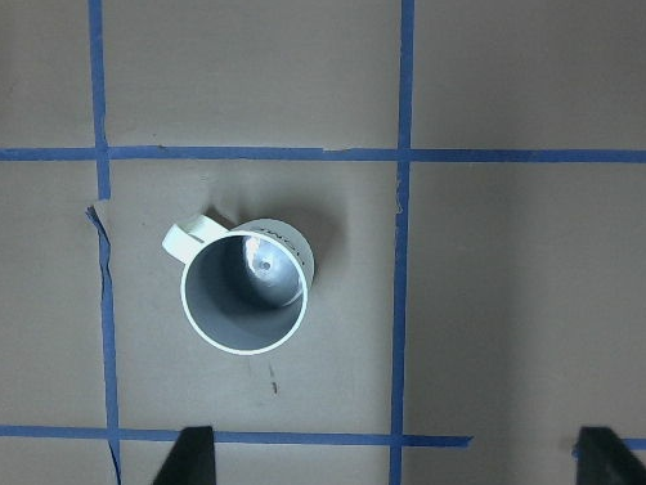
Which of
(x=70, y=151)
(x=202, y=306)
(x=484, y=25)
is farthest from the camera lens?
(x=70, y=151)

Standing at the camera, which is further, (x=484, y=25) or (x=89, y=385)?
(x=89, y=385)

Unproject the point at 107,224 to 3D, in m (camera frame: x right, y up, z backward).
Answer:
(-0.175, 0.015, -0.493)

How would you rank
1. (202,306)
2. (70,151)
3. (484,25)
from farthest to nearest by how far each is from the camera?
(70,151) → (484,25) → (202,306)

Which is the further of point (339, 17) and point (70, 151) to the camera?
point (70, 151)

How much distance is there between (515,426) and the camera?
0.498 metres

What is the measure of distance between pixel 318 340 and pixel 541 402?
19.2 cm

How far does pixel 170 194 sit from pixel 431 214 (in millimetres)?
211

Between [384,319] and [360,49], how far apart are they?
21.7cm

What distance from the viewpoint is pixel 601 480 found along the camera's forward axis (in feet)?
0.428

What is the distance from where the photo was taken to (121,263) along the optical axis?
1.633 ft

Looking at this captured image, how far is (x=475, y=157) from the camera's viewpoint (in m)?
0.465

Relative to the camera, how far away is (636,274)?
472 millimetres

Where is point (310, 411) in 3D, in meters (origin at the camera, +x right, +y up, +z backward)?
(-0.010, -0.142, -0.507)

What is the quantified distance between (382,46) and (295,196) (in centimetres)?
13.5

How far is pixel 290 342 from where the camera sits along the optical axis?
1.640ft

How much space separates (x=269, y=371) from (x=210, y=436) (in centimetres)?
36.4

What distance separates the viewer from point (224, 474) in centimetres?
52.1

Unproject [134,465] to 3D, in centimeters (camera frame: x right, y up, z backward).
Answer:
(-16.2, -19.1, -52.4)

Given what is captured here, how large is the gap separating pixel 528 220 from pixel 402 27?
18.1 cm

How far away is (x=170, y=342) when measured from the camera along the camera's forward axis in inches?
19.92

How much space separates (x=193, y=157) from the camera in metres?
0.480

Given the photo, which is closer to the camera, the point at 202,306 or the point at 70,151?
the point at 202,306
